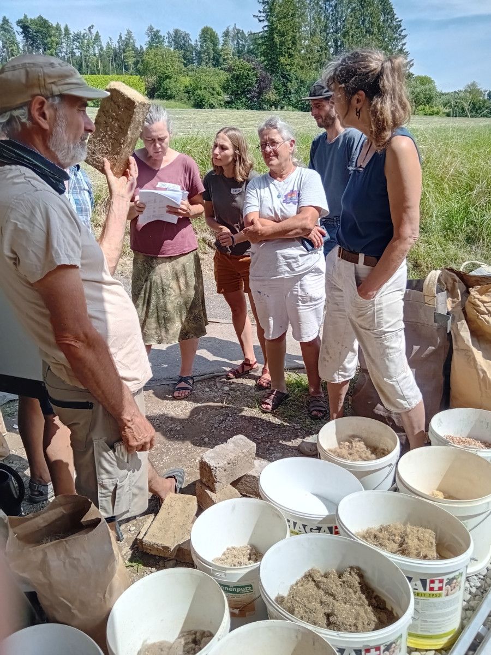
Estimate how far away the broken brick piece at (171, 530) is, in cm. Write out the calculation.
Edges: (191, 495), (154, 555)
Physical size ≈ 33.7 cm
Size in the image = √((191 − 154)² + (555 − 495)²) = 70 px
Focal length ≈ 500 px
Depth = focal length × physical size ÷ size in the image = 500 × 33.7 ÷ 70 = 240.7 cm
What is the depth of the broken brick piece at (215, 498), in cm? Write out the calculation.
Edges: (195, 495), (241, 495)
Physical size ≈ 23.4 cm
Size in the image = 241 − 195 = 46 px
Depth = focal length × physical size ÷ size in the image = 500 × 23.4 ÷ 46 = 254.3 cm
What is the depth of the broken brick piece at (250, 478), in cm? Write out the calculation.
Edges: (257, 458), (248, 497)
Physical size ≈ 21.2 cm
Size in the image = √((257 − 248)² + (497 − 458)²) = 40 px
Depth = focal length × physical size ÷ size in the image = 500 × 21.2 ÷ 40 = 265.0 cm
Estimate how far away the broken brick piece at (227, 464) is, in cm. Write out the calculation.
Edges: (200, 479), (255, 444)
Physical size ≈ 33.9 cm
Size in the image = √((255 − 200)² + (479 − 444)²) = 65 px
Depth = focal length × physical size ÷ size in the image = 500 × 33.9 ÷ 65 = 260.8 cm
